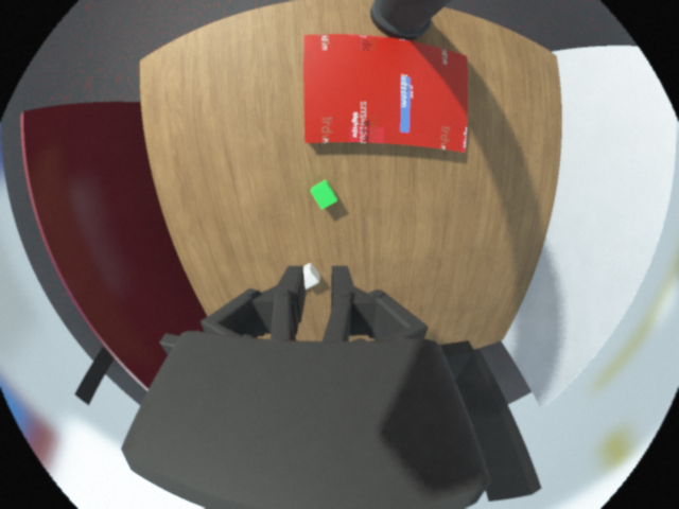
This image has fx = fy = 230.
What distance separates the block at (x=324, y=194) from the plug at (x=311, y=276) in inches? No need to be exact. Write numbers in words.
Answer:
five inches
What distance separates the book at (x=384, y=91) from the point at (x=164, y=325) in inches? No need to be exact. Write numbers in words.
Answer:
thirty inches
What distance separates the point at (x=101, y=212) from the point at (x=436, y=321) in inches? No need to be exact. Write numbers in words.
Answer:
thirty-three inches
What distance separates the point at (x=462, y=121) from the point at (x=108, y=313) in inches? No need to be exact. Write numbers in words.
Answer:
thirty inches
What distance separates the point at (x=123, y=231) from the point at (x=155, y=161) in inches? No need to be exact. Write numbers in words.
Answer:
ten inches
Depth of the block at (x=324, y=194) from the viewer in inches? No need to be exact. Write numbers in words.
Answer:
twelve inches
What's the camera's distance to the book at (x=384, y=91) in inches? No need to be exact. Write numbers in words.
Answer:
ten inches
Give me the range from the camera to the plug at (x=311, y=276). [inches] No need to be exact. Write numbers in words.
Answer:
fifteen inches
